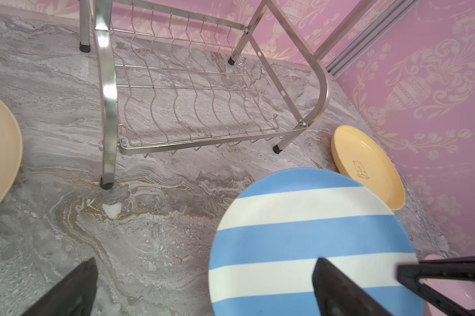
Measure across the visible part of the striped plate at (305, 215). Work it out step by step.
Real span: about 20.0 cm
Edge pixels: (209, 268), (411, 244)
Span in the image = sqrt((411 - 209)^2 + (268 - 244)^2) = 203 px
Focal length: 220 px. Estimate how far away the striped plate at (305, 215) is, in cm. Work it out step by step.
Distance = focal length * real span / span in the image = 220 * 20.0 / 203 = 21.7 cm
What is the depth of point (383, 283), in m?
0.218
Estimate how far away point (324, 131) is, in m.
0.554
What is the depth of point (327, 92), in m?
0.338
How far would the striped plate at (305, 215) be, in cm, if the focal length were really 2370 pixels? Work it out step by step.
Distance = focal length * real span / span in the image = 2370 * 20.0 / 203 = 233.5 cm
